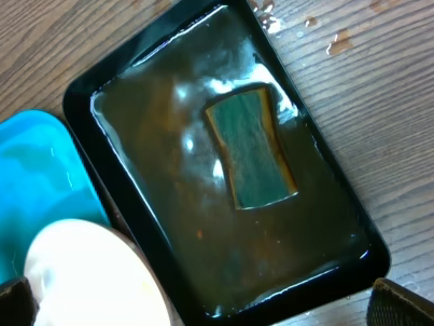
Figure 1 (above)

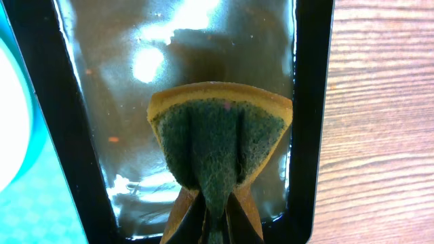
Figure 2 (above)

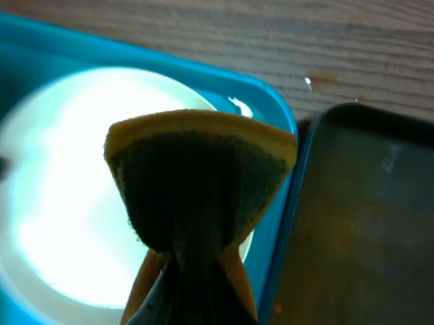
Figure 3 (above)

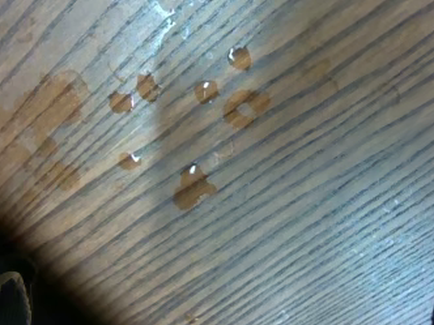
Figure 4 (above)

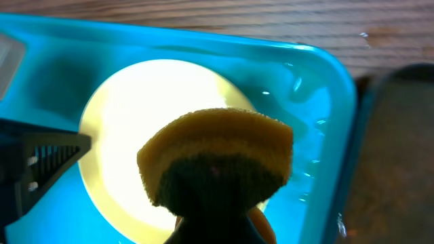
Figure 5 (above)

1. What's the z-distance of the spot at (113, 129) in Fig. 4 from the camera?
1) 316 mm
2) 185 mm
2
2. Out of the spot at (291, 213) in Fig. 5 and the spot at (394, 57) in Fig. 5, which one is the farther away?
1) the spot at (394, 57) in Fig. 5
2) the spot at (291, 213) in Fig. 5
2
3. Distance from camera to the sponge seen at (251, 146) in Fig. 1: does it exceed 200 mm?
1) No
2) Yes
2
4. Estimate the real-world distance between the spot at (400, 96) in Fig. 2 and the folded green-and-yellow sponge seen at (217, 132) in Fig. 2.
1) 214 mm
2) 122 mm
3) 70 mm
1
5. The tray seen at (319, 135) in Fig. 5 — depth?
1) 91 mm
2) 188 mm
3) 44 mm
2
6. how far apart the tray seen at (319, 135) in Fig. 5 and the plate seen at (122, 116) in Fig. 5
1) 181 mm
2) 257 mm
1
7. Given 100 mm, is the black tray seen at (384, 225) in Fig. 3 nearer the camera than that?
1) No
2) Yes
1
